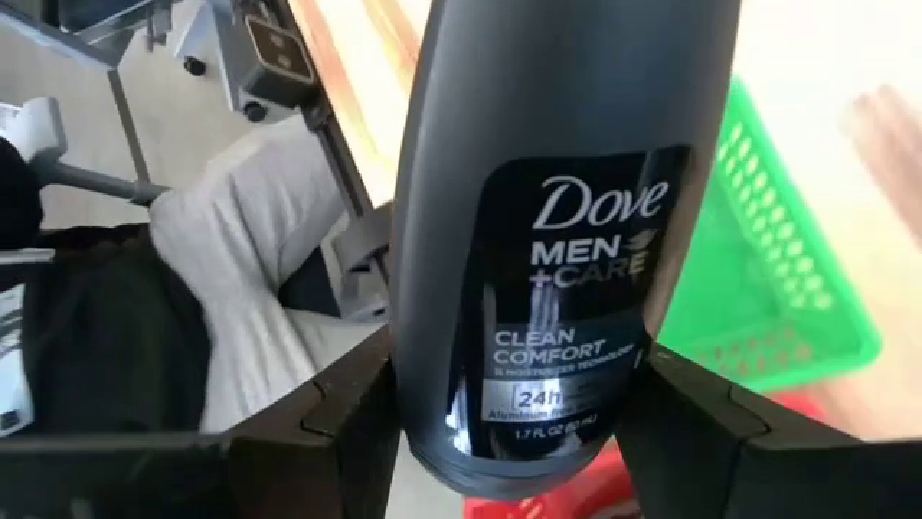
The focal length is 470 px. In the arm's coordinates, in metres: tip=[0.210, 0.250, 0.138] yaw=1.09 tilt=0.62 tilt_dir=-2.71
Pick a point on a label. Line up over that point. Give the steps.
Label: at (576, 290)
Going straight down, the gripper lands at: (507, 341)
Error right in the image ≈ 0.025 m
Error up in the image ≈ 0.014 m
Image right, in the arm's axes = (cos(yaw), sin(yaw)) = (cos(1.09), sin(1.09)) = (0.462, 0.887)
Image up, in the arm's axes = (-sin(yaw), cos(yaw)) = (-0.887, 0.462)
Move = error right × image right + error up × image up = 0.025 × (0.462, 0.887) + 0.014 × (-0.887, 0.462) = (-0.001, 0.029) m
New position = tip + move = (0.210, 0.250) + (-0.001, 0.029) = (0.209, 0.279) m
Length of the move = √((-0.001)² + 0.029²) = 0.029 m
Lined up to begin with (within 0.02 m)? 0.029 ≥ 0.02, so no
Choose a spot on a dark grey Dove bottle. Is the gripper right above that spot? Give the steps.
Dark grey Dove bottle: at (555, 216)
Going straight down, the gripper lands at: (507, 341)
Error right in the image ≈ 0.025 m
Error up in the image ≈ 0.024 m
Image right, in the arm's axes = (cos(yaw), sin(yaw)) = (cos(1.09), sin(1.09)) = (0.462, 0.887)
Image up, in the arm's axes = (-sin(yaw), cos(yaw)) = (-0.887, 0.462)
Move = error right × image right + error up × image up = 0.025 × (0.462, 0.887) + 0.024 × (-0.887, 0.462) = (-0.010, 0.033) m
New position = tip + move = (0.210, 0.250) + (-0.010, 0.033) = (0.200, 0.283) m
Length of the move = √((-0.010)² + 0.033²) = 0.034 m
Lined up (within 0.02 m)? 0.034 ≥ 0.02, so no
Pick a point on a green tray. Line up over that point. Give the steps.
Green tray: at (778, 274)
Going straight down, the gripper lands at: (507, 341)
Error right in the image ≈ 0.064 m
Error up in the image ≈ 0.014 m
Image right, in the arm's axes = (cos(yaw), sin(yaw)) = (cos(1.09), sin(1.09)) = (0.462, 0.887)
Image up, in the arm's axes = (-sin(yaw), cos(yaw)) = (-0.887, 0.462)
Move = error right × image right + error up × image up = 0.064 × (0.462, 0.887) + 0.014 × (-0.887, 0.462) = (0.017, 0.063) m
New position = tip + move = (0.210, 0.250) + (0.017, 0.063) = (0.227, 0.313) m
Length of the move = √(0.017² + 0.063²) = 0.065 m
Lined up to begin with (within 0.02 m)? 0.065 ≥ 0.02, so no
